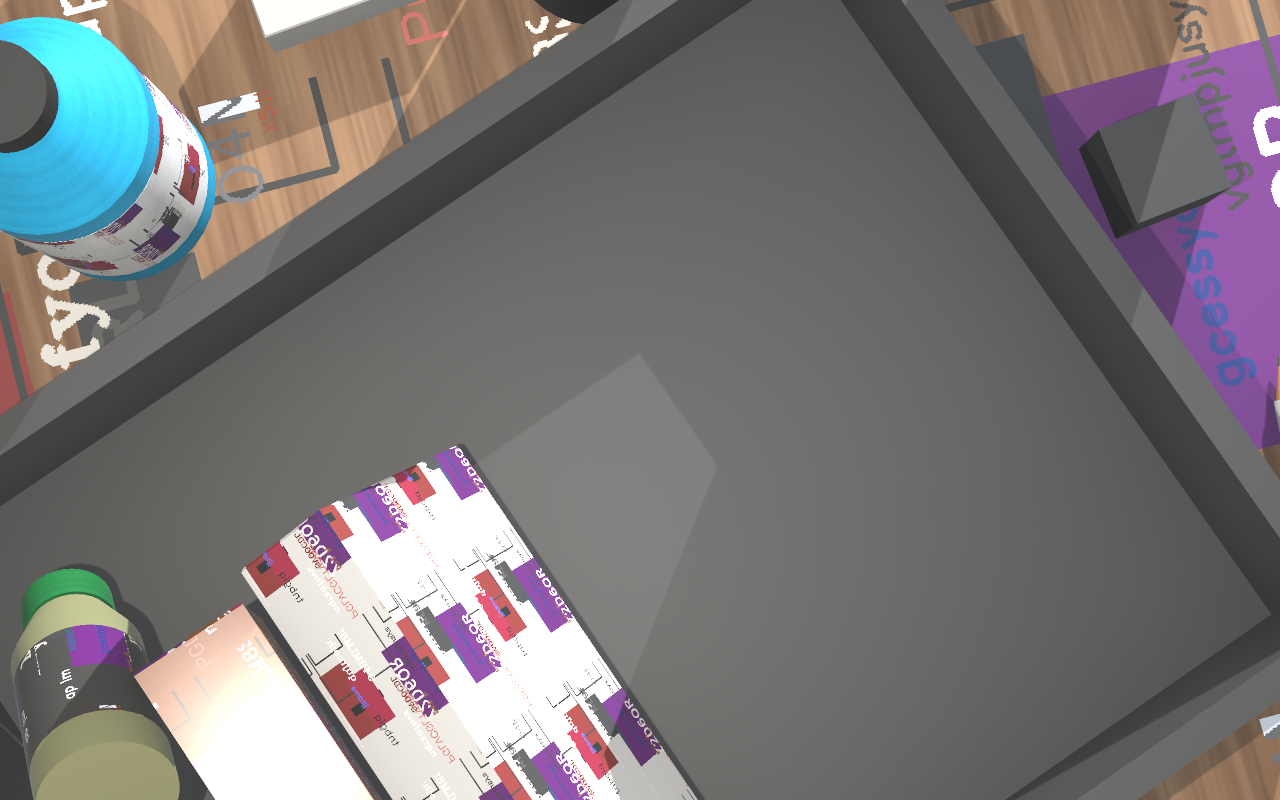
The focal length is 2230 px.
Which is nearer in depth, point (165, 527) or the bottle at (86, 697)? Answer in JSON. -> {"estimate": "bottle at (86, 697)"}
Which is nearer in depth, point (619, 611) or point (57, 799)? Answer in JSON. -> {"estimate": "point (57, 799)"}
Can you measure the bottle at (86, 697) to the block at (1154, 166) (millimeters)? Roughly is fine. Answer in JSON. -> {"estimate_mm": 387}
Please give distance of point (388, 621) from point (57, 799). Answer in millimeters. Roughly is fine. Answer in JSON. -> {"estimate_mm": 109}
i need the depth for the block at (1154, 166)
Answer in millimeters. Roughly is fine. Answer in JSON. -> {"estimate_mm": 751}
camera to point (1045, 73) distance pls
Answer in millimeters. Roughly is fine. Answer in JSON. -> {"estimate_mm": 788}
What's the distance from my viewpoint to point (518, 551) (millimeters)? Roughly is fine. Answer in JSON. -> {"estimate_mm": 748}
